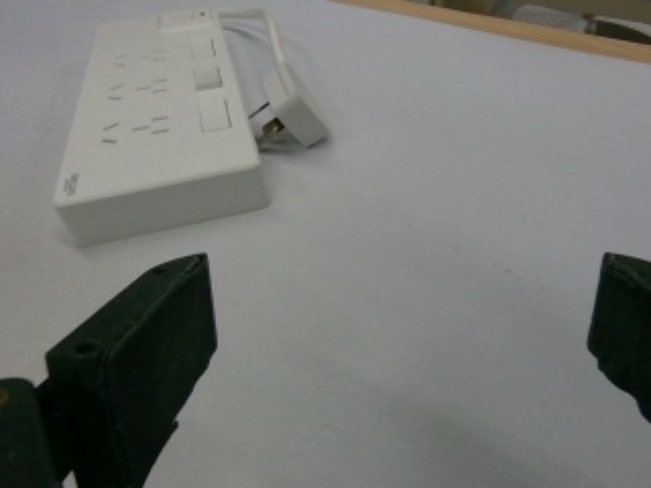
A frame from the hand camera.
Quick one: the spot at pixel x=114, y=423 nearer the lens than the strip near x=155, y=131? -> Yes
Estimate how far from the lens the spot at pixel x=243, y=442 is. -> It's about 13.6 centimeters away.
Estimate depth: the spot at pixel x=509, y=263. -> Roughly 17.7 centimeters from the viewpoint.
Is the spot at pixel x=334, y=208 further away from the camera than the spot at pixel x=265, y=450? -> Yes
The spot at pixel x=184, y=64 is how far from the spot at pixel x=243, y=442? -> Close to 22.5 centimeters.
